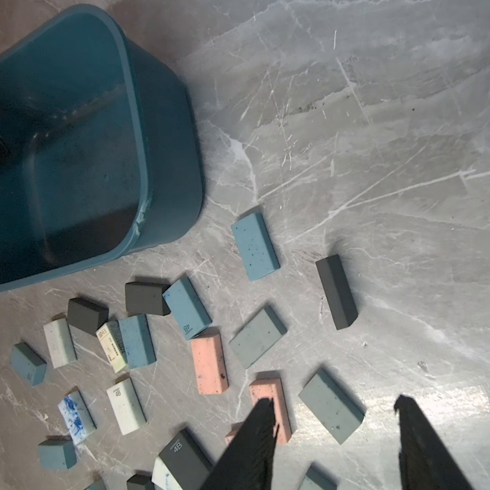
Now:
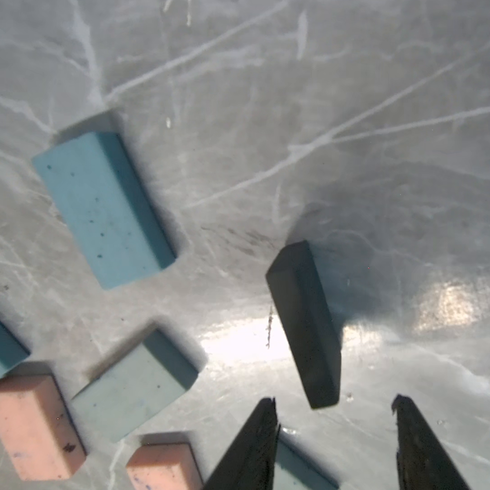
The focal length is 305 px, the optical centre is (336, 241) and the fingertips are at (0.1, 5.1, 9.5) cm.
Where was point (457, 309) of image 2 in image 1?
[417, 287]
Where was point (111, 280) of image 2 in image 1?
[253, 276]
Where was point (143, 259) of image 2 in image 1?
[267, 264]
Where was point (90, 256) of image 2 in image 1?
[246, 265]
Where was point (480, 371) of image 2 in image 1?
[437, 326]
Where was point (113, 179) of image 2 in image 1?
[259, 231]
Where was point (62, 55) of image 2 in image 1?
[244, 186]
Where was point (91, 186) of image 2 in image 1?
[250, 234]
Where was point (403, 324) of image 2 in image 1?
[389, 298]
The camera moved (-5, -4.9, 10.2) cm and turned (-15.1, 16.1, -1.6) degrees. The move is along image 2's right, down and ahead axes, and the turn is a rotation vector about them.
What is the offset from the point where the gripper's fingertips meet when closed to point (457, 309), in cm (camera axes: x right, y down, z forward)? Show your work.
Same point in image 1: (417, 287)
Lens distortion: small
Corrected for the turn = (417, 287) rotated by (15.1, -16.1, 1.6) degrees = (329, 206)
Shift in x = 329 - 457 = -128 px
Pixels from centre = 329 - 336 = -7 px
Depth = (focal length * move right - pixels from centre * move ahead) / shift = (305 * (-5) - (-7) * 10.2) / (-128) = (-1525 - (-71.4)) / (-128) = -1453.6 / (-128) = 11.4 cm
Right of the camera ≈ 4.5 cm
Down from the camera ≈ 2.3 cm
Offset = (right, down, depth) - fingertips = (4.5, 2.3, 11.4) - (0.1, 5.1, 9.5) = (4.4, -2.8, 1.9) cm
Between the fingers? no
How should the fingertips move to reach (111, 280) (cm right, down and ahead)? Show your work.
Same point in image 1: (253, 276)
Lens distortion: small
Corrected for the turn = (253, 276) rotated by (15.1, -16.1, 1.6) degrees = (149, 190)
Shift in y = 190 - 280 = -90 px
Pixels from centre = 190 - 241 = -51 px
Depth = (focal length * move down - pixels from centre * move ahead) / shift = (305 * (-4.9) - (-51) * 10.2) / (-90) = (-1494.5 - (-520.2)) / (-90) = -974.3 / (-90) = 10.8 cm
Right of the camera = (x - centre x) * depth / focal length = (111 - 336) * 10.8 / 305 = -8.0 cm
Down from the camera = (y - centre y) * depth / focal length = (280 - 241) * 10.8 / 305 = 1.4 cm
Offset = (right, down, depth) - fingertips = (-8.0, 1.4, 10.8) - (0.1, 5.1, 9.5) = (-8.1, -3.7, 1.3) cm
Between the fingers? no
